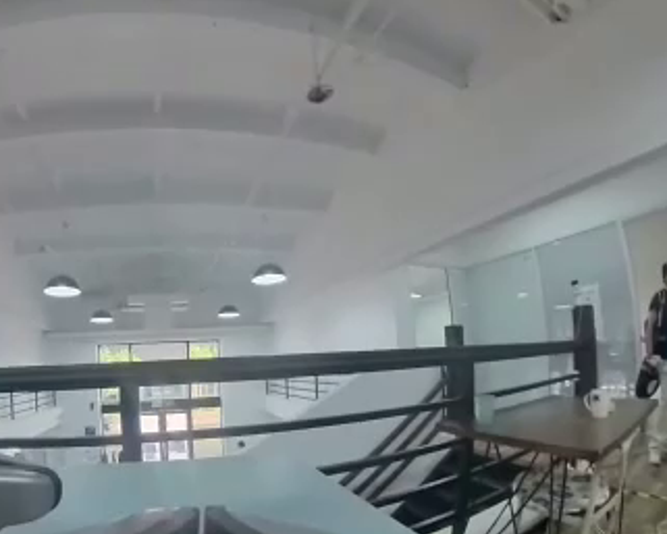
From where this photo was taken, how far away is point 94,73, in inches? 90.9 in
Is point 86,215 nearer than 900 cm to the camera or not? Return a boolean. True
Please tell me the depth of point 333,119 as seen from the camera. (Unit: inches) 148.4 in
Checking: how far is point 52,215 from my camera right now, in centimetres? 354.4 cm
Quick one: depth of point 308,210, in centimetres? 524.2 cm
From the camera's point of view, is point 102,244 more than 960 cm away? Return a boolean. False
